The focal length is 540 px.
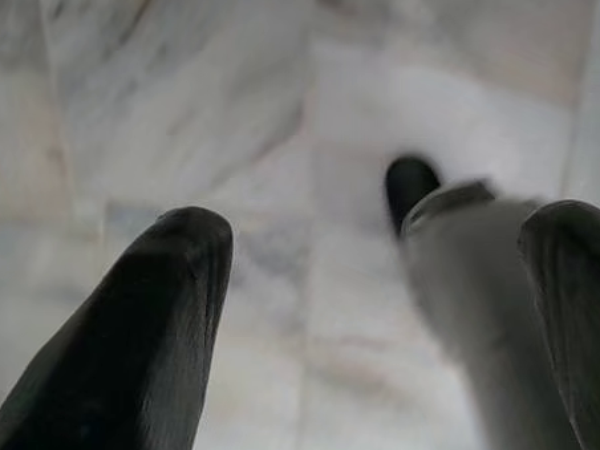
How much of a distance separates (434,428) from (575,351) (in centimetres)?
66.3

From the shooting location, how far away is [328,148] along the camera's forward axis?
2.105ft

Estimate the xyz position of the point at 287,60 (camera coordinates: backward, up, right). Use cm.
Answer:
(-63.3, 19.4, -1.4)

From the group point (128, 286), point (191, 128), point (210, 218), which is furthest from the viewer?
point (191, 128)

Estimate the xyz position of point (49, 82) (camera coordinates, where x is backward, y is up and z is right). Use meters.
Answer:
(-0.695, 0.179, -0.313)

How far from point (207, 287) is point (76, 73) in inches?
26.81

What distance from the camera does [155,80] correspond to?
667 millimetres

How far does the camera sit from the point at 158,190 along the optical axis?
27.18 inches

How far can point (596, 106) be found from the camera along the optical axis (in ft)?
1.913

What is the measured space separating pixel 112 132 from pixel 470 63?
443 millimetres

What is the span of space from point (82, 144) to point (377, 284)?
41.0cm

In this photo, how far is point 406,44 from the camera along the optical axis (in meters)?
0.606

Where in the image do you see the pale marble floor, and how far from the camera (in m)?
(178,53), 0.656 m

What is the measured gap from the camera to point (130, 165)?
69.2 cm

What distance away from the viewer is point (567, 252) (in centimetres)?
8.2

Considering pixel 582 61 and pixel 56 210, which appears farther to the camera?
pixel 56 210

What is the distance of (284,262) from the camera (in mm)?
677

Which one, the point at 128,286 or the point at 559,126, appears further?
the point at 559,126
